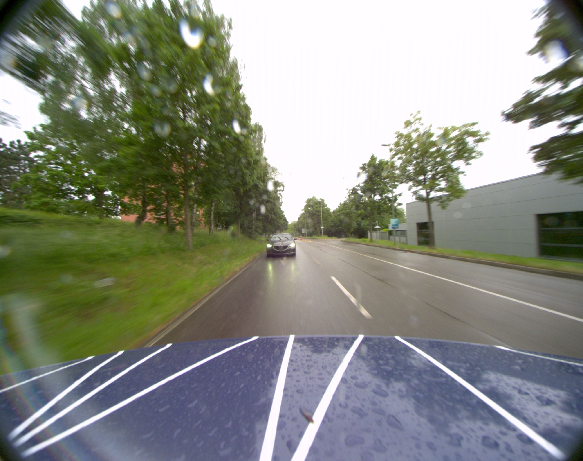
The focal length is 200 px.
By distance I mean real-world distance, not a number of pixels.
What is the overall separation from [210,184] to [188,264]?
545 cm

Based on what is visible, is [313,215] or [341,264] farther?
[313,215]

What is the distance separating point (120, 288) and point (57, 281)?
123cm

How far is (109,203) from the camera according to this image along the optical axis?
2362 cm

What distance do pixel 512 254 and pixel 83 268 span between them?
79.7 ft

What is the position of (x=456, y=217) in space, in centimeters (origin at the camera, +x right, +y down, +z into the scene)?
(1602, -154, 2002)

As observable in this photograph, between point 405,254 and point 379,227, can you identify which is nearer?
point 405,254

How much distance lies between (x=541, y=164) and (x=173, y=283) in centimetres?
1332

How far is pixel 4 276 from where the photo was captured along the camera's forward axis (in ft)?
14.3

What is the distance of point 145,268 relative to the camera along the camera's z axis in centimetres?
726

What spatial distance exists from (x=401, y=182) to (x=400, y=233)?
17716 mm

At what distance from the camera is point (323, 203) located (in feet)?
171

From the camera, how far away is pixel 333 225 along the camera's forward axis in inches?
2558

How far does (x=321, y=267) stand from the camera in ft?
30.5

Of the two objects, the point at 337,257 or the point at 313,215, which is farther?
the point at 313,215

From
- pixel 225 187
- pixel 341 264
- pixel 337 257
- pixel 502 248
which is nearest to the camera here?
pixel 341 264

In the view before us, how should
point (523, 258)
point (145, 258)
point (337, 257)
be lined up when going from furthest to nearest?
point (523, 258), point (337, 257), point (145, 258)

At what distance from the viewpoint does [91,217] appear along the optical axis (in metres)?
17.9

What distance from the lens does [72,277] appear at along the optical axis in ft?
17.3

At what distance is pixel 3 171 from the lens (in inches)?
1032

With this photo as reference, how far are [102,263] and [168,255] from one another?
3.17m

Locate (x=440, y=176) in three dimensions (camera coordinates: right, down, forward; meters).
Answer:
(9.92, -3.77, 13.72)

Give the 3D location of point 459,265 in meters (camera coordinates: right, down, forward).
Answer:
(7.38, 1.45, 9.04)
